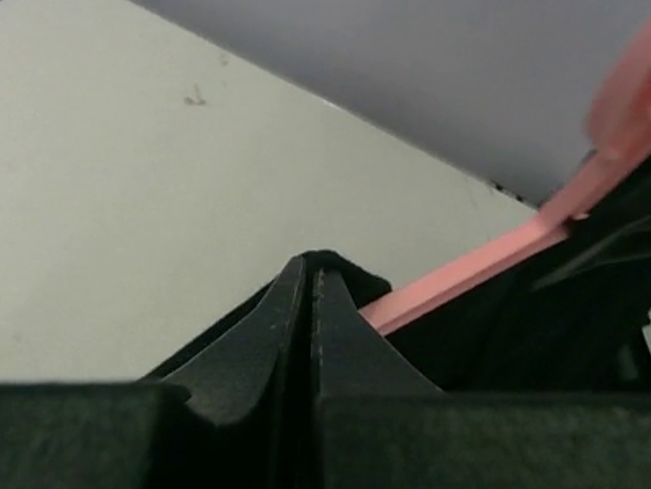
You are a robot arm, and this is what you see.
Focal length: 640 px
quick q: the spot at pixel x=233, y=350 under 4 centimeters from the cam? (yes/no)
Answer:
no
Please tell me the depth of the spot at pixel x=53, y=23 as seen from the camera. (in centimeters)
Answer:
around 72.6 centimeters
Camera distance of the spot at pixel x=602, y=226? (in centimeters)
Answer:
around 20.9 centimeters
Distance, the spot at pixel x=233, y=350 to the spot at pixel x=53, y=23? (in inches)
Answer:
around 29.6 inches
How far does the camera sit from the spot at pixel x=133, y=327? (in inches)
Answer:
around 22.1 inches
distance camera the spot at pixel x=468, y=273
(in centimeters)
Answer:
around 17.9 centimeters
